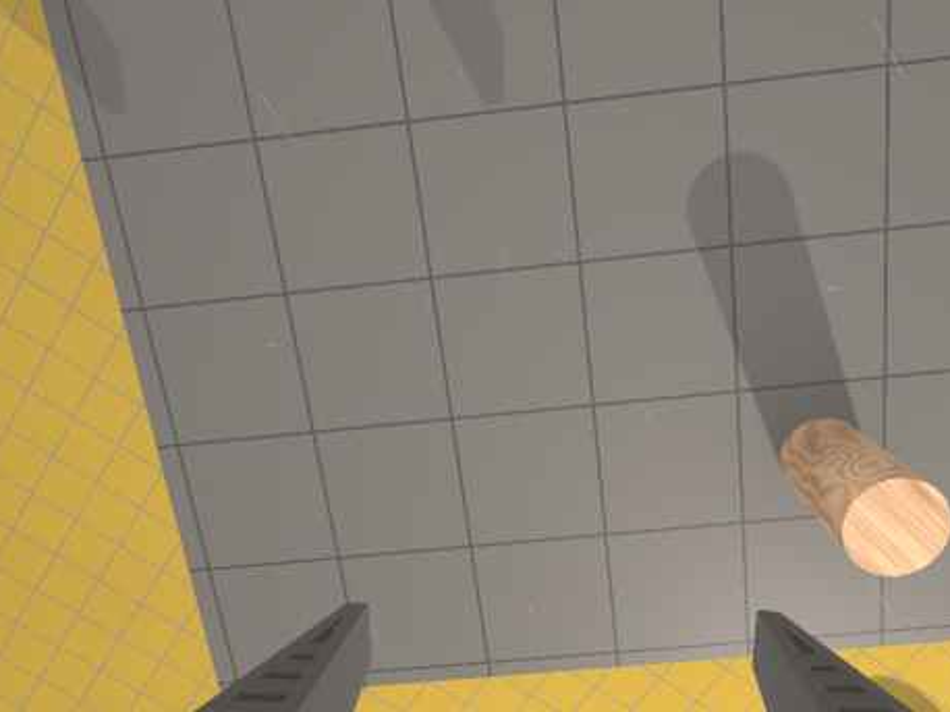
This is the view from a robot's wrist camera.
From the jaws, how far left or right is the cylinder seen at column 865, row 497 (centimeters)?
From here, 7.1 centimeters to the right.
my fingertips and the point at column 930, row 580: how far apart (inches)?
The fingertips are 5.3 inches from the point at column 930, row 580.
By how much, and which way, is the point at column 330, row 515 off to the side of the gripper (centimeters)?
About 7.3 centimeters to the left, I think.
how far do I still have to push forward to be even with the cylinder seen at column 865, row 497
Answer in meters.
0.023 meters along the approach axis.
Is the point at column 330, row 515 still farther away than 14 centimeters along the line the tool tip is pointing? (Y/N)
N
